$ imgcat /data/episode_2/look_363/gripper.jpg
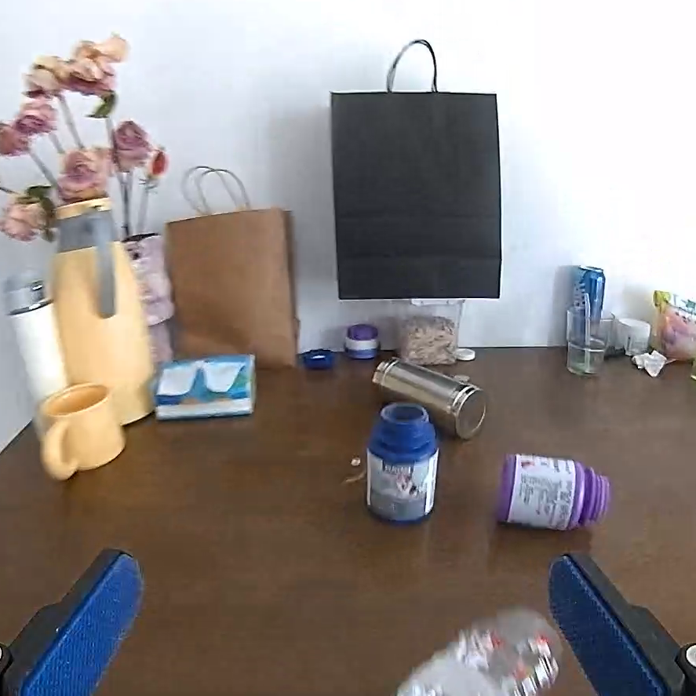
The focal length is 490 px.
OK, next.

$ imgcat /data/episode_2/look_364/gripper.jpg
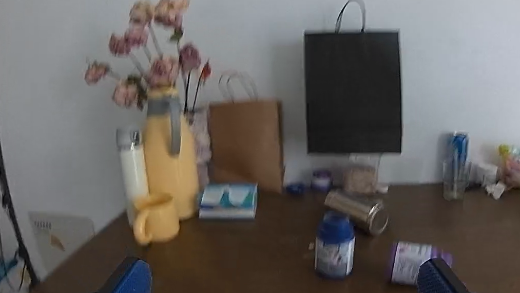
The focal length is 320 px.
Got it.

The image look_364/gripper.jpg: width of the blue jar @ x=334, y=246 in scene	6 cm
